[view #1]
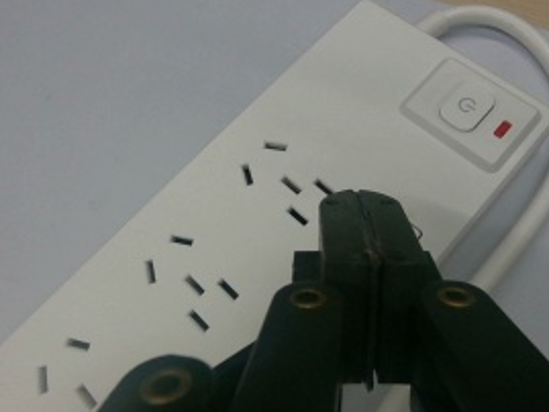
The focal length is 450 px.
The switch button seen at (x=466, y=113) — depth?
about 5.5 inches
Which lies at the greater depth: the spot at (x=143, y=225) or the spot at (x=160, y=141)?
the spot at (x=160, y=141)
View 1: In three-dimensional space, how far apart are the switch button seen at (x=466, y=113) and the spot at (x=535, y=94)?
about 1.9 inches
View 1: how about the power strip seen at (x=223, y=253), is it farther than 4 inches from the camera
yes
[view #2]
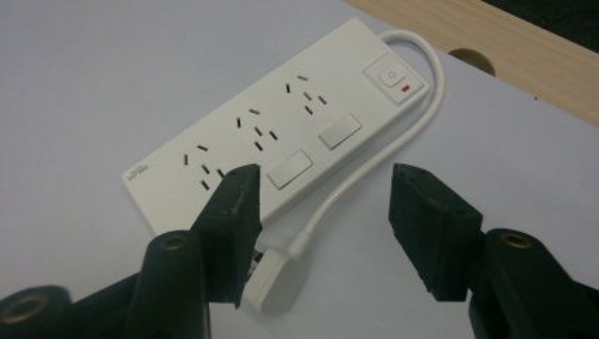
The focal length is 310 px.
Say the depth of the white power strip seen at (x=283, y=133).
about 8.4 inches
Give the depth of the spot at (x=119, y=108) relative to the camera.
about 9.9 inches
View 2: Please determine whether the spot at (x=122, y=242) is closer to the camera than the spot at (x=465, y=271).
no
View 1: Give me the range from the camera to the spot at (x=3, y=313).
about 7.1 inches
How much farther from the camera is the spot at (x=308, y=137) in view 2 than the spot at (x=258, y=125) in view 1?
2.1 inches
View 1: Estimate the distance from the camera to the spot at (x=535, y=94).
about 6.4 inches
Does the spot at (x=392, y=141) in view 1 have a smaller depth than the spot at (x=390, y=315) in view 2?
yes
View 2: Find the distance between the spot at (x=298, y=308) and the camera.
about 7.9 inches
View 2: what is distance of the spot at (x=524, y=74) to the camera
about 10.9 inches
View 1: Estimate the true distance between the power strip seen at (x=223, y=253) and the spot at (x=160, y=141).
about 2.9 inches
